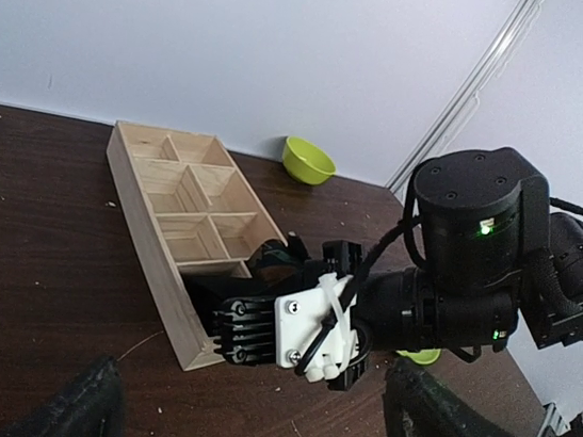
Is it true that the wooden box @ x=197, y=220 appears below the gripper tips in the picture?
no

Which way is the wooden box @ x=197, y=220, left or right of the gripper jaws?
left

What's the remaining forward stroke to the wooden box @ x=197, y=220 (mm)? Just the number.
289

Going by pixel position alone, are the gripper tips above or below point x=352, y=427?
above

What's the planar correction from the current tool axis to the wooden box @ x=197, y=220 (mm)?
64 left, 105 down

